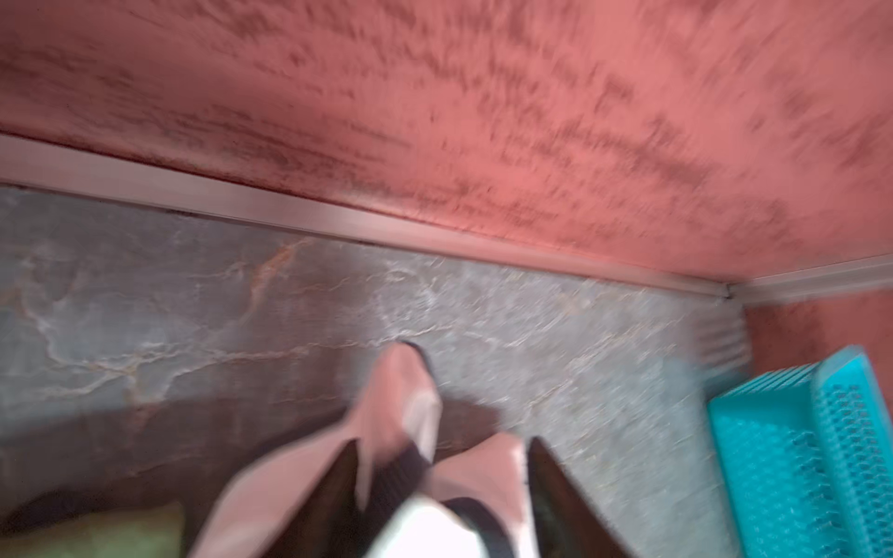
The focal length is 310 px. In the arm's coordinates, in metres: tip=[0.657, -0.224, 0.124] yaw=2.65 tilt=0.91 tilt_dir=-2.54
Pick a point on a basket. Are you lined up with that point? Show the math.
Basket: at (801, 425)
Spot straight below the gripper: (348, 423)
Offset right in the picture ≈ 0.409 m
Offset up in the picture ≈ -0.018 m
Picture right, in the arm's axes = (cos(yaw), sin(yaw)) = (cos(2.65), sin(2.65)) = (-0.882, 0.472)
Picture up, in the arm's axes = (-sin(yaw), cos(yaw)) = (-0.472, -0.882)
Move = offset right · picture right + offset up · picture up = 0.409 · (-0.882, 0.472) + (-0.018) · (-0.472, -0.882) = (-0.352, 0.209) m
New position = tip + move = (0.657, -0.224) + (-0.352, 0.209) = (0.305, -0.015) m
Length of the move = √((-0.352)² + 0.209²) = 0.409 m
Lined up (within 0.02 m)? 0.409 ≥ 0.02, so no
